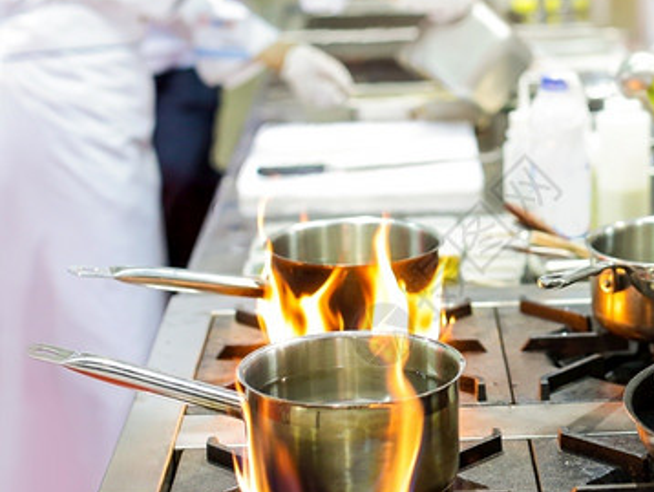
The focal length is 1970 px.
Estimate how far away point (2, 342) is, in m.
2.92
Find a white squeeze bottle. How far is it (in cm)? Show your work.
Location: (558, 156)
Edges: (556, 75), (563, 235)
Apparent size = sqrt((563 - 556)^2 + (235 - 75)^2) = 160 px
Actual size ≈ 19.7 cm
Distance = focal length * actual size / apparent size = 1970 * 19.7 / 160 = 242.6 cm
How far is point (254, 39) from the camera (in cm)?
349.6
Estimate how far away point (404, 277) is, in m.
2.02
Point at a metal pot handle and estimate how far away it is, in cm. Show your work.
Location: (141, 379)
Edges: (30, 348), (240, 405)
Apparent size = sqrt((240 - 30)^2 + (405 - 348)^2) = 218 px
Actual size ≈ 19.7 cm
Distance = focal length * actual size / apparent size = 1970 * 19.7 / 218 = 178.0 cm
